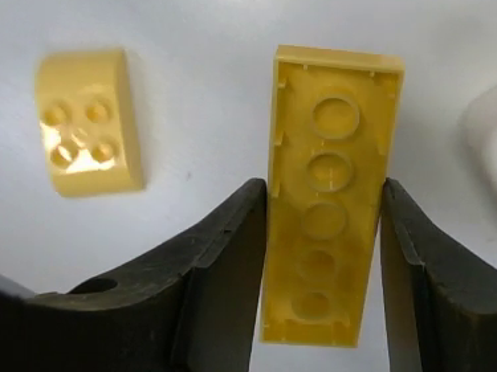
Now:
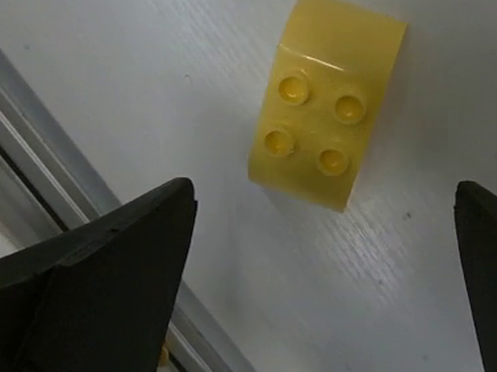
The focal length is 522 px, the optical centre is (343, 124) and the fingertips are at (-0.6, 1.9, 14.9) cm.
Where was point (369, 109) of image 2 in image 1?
[111, 107]
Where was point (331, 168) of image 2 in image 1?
[106, 157]
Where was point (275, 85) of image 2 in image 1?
[43, 119]
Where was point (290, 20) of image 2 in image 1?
[36, 74]
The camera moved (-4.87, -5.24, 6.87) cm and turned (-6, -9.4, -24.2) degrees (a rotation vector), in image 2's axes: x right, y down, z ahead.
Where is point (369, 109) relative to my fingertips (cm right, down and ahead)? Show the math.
Match in image 1: (111, 107)
Lens distortion: small
With the camera's turn undone = (111, 107) rotated by (6, 9.4, 24.2) degrees = (239, -17)
Shift in x = 239 - 369 = -130 px
Pixels from centre = 239 - 343 = -104 px
Depth = (focal length * move right - pixels from centre * move ahead) / shift = (522 * (-4.87) - (-104) * 6.87) / (-130) = (-2542.14 - (-714.48)) / (-130) = -1827.66 / (-130) = 14.1 cm
Right of the camera = (x - centre x) * depth / focal length = (369 - 343) * 14.1 / 522 = 0.7 cm
Down from the camera = (y - centre y) * depth / focal length = (109 - 124) * 14.1 / 522 = -0.4 cm
From the fingertips = (right, down, depth) - fingertips = (0.7, -0.4, 14.1) - (-0.6, 1.9, 14.9) = (1.3, -2.3, -0.8) cm
Between the fingers? no
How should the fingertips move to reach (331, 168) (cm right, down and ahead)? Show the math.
Match in image 1: (106, 157)
Lens distortion: small
With the camera's turn undone = (106, 157) rotated by (6, 9.4, 24.2) degrees = (217, 26)
Shift in y = 26 - 168 = -142 px
Pixels from centre = 26 - 124 = -98 px
Depth = (focal length * move down - pixels from centre * move ahead) / shift = (522 * (-5.24) - (-98) * 6.87) / (-142) = (-2735.28 - (-673.26)) / (-142) = -2062.02 / (-142) = 14.5 cm
Right of the camera = (x - centre x) * depth / focal length = (331 - 343) * 14.5 / 522 = -0.3 cm
Down from the camera = (y - centre y) * depth / focal length = (168 - 124) * 14.5 / 522 = 1.2 cm
From the fingertips = (right, down, depth) - fingertips = (-0.3, 1.2, 14.5) - (-0.6, 1.9, 14.9) = (0.3, -0.7, -0.4) cm
Between the fingers? yes
